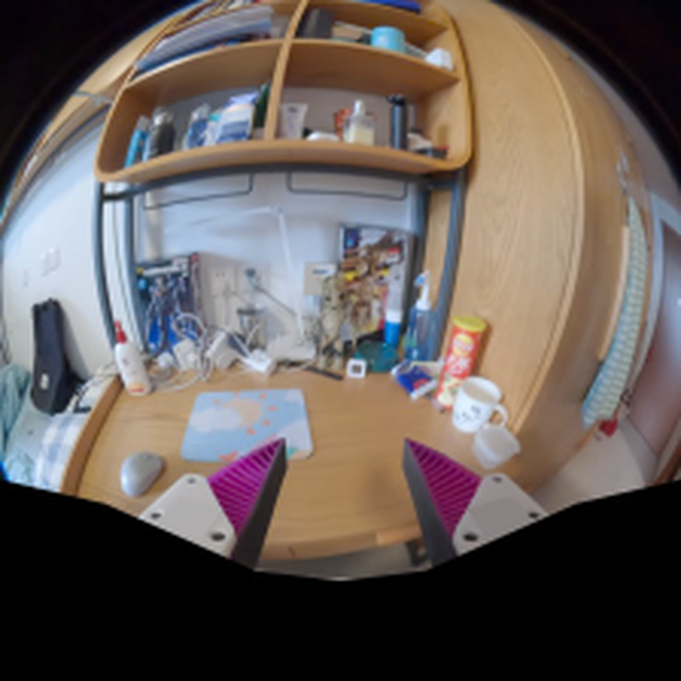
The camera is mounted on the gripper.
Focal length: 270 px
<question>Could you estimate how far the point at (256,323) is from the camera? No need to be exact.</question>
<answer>705 millimeters</answer>
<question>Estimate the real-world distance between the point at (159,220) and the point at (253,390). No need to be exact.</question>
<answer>577 millimeters</answer>
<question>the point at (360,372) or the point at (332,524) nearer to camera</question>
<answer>the point at (332,524)</answer>
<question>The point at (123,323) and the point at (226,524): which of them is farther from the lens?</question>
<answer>the point at (123,323)</answer>
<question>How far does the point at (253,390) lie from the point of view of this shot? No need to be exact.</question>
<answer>609 millimeters</answer>
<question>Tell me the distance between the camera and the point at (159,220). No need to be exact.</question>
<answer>586 millimeters</answer>
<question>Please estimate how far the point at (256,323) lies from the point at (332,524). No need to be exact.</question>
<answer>541 millimeters</answer>
